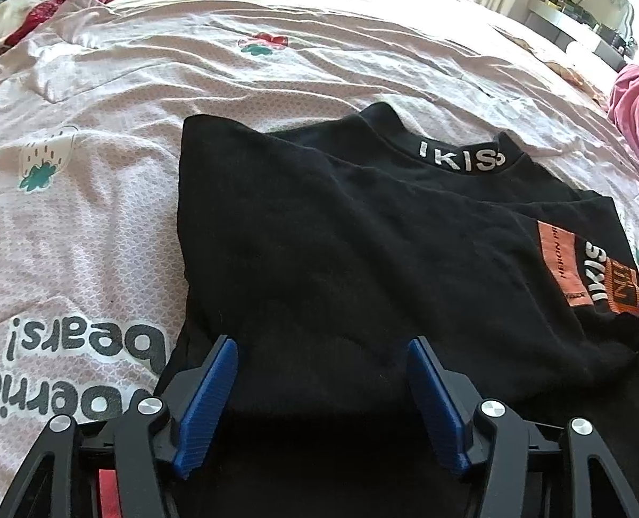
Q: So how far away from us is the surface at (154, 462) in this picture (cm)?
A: Approximately 5.4 centimetres.
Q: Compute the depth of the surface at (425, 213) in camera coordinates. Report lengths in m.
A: 0.185 metres or so.
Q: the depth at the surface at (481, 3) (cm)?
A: Somewhere near 178.9 centimetres.
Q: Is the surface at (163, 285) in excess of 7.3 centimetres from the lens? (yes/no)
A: yes
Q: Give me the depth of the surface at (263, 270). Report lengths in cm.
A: It's 13.8 centimetres away.
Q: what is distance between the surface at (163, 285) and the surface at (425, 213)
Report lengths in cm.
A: About 14.9 centimetres apart.
